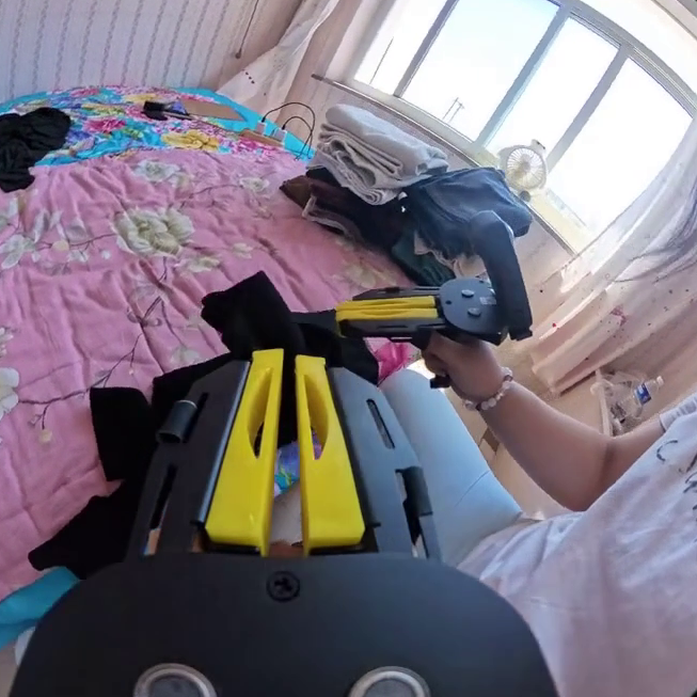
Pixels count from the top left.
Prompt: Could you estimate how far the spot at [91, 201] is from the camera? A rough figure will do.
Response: Close to 51 cm.

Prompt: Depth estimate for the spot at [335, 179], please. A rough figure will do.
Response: Its depth is about 80 cm.

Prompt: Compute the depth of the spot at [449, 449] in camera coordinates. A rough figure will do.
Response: It's 51 cm away.

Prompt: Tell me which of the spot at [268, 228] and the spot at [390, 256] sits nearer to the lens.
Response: The closer one is the spot at [268, 228].

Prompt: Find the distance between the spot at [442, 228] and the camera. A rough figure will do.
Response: 81 cm, roughly.

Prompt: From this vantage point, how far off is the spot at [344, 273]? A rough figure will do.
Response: Estimated at 80 cm.

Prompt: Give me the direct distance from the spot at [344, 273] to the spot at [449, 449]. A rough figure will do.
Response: Looks like 52 cm.

